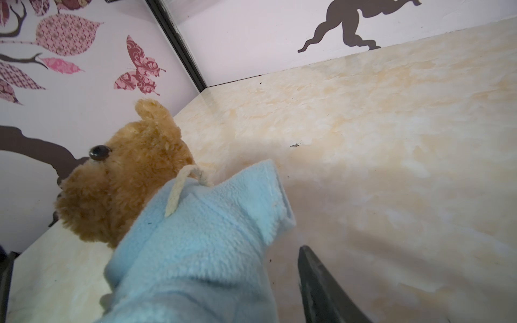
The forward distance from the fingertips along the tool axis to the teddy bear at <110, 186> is 6.0 cm.
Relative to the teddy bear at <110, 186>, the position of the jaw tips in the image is lower.
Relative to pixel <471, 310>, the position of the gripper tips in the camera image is higher.
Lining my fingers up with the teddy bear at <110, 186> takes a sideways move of 11.3 cm to the left.
